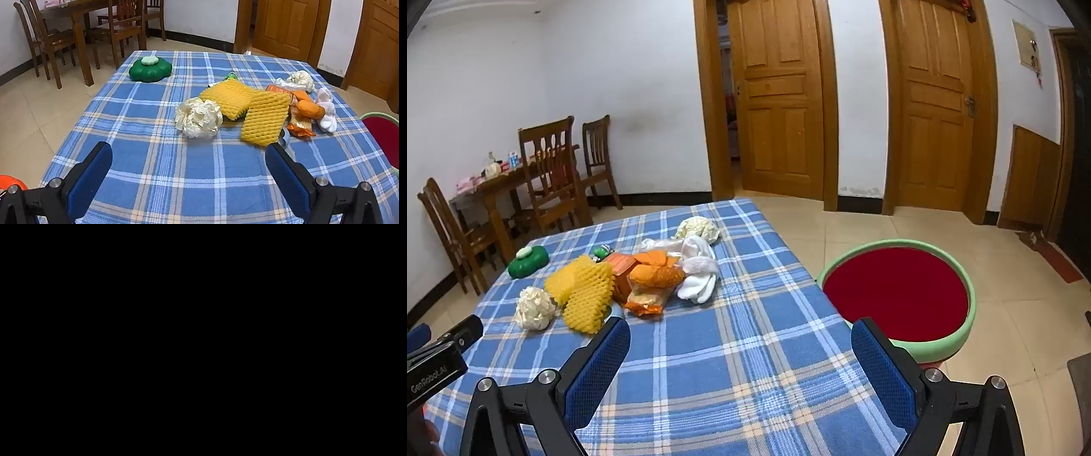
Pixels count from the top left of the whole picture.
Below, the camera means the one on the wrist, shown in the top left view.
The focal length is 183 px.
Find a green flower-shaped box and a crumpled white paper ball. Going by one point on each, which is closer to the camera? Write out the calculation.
Green flower-shaped box: pixel (150, 70), depth ≈ 37.3 cm
Crumpled white paper ball: pixel (198, 117), depth ≈ 23.1 cm
Compare the depths: 23.1 < 37.3
Closer to the camera: crumpled white paper ball
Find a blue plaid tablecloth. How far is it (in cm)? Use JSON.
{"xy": [181, 191], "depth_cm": 17.9}
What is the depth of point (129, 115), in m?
0.286
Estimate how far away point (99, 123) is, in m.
0.264
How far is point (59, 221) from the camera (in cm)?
3.7
